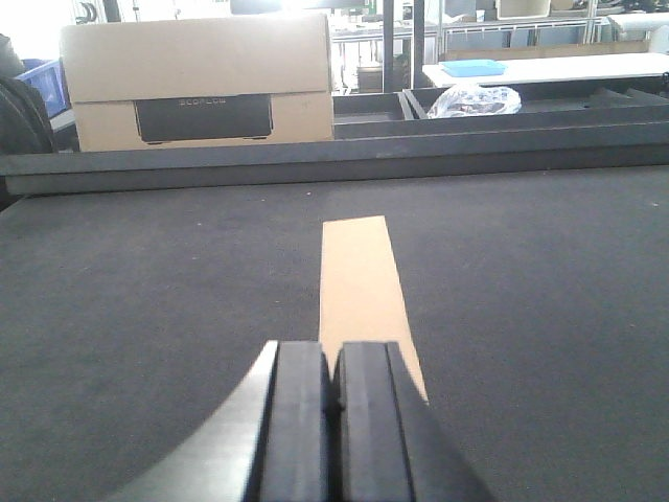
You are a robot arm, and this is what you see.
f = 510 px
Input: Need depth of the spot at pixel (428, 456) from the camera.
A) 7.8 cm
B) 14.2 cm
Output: A)
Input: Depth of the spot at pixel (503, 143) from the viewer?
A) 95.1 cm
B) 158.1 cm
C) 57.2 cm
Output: A)
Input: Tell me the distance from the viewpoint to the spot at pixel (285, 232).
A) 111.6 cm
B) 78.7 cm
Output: B)
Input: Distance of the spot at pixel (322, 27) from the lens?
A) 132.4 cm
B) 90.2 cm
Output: B)
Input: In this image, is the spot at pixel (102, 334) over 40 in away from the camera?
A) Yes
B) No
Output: B)
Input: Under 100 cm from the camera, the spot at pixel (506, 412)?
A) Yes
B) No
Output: A)
